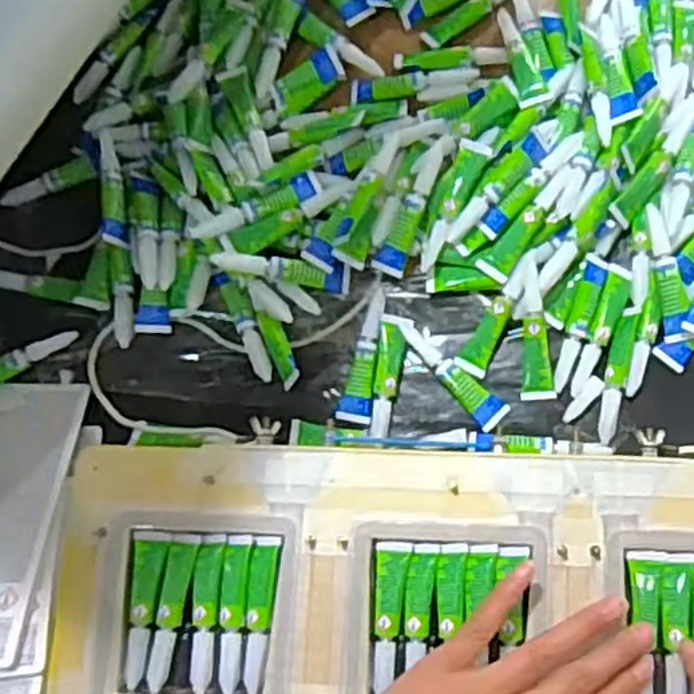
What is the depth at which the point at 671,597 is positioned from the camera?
1.334 ft

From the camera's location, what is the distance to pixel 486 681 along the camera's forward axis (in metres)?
0.368

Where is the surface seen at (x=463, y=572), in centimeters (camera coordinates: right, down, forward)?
(6.3, 12.1, 43.0)

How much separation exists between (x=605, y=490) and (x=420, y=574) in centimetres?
10.9

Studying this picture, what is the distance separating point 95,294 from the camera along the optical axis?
53.6 cm

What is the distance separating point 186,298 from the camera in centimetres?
52.3

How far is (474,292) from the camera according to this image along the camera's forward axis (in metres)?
0.497

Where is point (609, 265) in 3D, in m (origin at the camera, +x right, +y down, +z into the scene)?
(0.158, -0.049, 0.477)

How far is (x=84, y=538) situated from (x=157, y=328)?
0.133m

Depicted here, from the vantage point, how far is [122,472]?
1.571ft

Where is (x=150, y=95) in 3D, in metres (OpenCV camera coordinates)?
(-0.125, -0.163, 0.559)

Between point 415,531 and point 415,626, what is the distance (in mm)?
50

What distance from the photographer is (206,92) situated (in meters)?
0.554

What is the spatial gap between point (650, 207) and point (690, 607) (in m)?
0.229

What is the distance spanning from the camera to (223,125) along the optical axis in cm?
54.3

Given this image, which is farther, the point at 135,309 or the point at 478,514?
the point at 135,309

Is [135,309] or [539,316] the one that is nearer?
[539,316]

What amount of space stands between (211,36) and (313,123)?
0.301 ft

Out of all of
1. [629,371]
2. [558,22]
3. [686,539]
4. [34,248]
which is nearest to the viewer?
[686,539]

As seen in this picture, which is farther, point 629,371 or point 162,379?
point 162,379

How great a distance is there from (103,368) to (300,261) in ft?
0.464

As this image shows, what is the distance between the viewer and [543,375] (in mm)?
476

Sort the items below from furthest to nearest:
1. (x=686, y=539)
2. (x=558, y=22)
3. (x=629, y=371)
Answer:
(x=558, y=22), (x=629, y=371), (x=686, y=539)
